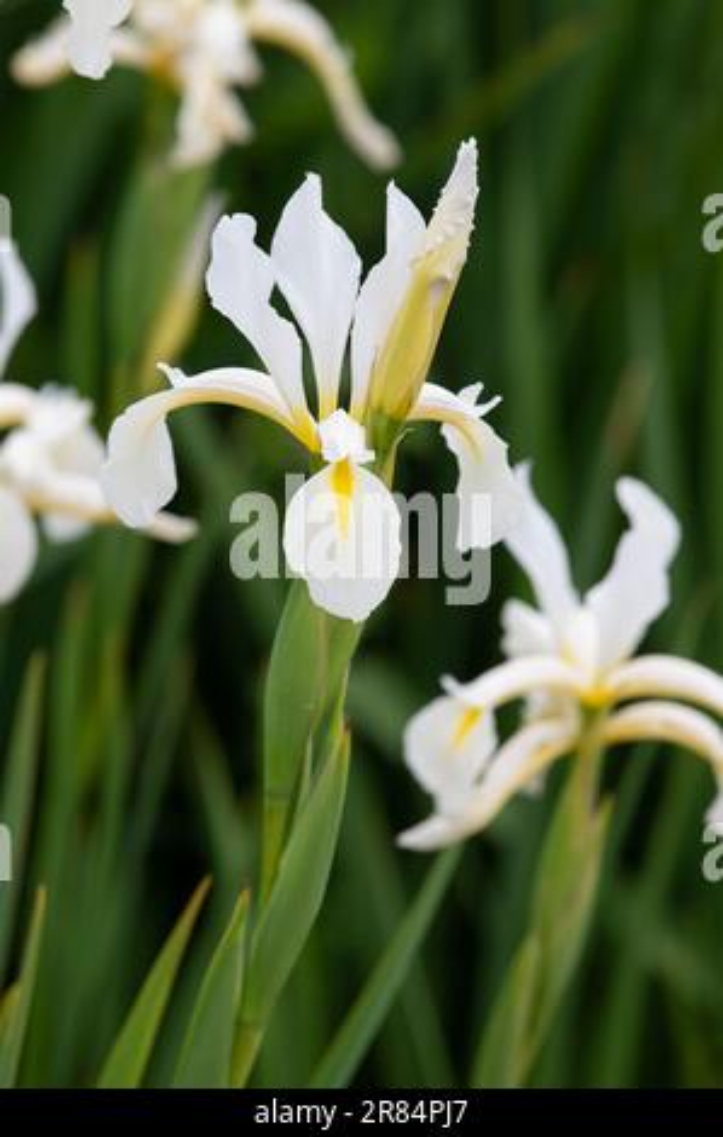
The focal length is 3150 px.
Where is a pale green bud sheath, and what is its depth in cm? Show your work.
Position in the image: (424, 306)
Edges: (378, 453), (475, 143)
Size in pixels = sqrt((475 - 378)^2 + (453 - 143)^2) = 325 px
Actual size: about 7.2 cm
Depth = focal length * actual size / size in pixels = 3150 * 7.2 / 325 = 69.8 cm
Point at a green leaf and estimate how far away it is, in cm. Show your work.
Position in the image: (291, 905)
Edges: (235, 1084), (346, 734)
Size in pixels = sqrt((346 - 235)^2 + (1084 - 734)^2) = 367 px
Actual size: about 8.5 cm
Depth = focal length * actual size / size in pixels = 3150 * 8.5 / 367 = 73.0 cm
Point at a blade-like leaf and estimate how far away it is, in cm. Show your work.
Position in the image: (385, 980)
Edges: (327, 1087), (458, 847)
Size in pixels = sqrt((458 - 327)^2 + (1087 - 847)^2) = 273 px
Actual size: about 7.1 cm
Depth = focal length * actual size / size in pixels = 3150 * 7.1 / 273 = 81.9 cm
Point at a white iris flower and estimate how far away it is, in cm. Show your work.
Position in the image: (327, 429)
Edges: (313, 598), (390, 187)
Size in pixels = sqrt((390 - 313)^2 + (598 - 187)^2) = 418 px
Actual size: about 9.4 cm
Depth = focal length * actual size / size in pixels = 3150 * 9.4 / 418 = 70.8 cm
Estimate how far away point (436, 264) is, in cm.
69.8
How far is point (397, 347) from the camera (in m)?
0.705
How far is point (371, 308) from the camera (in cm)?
71.9
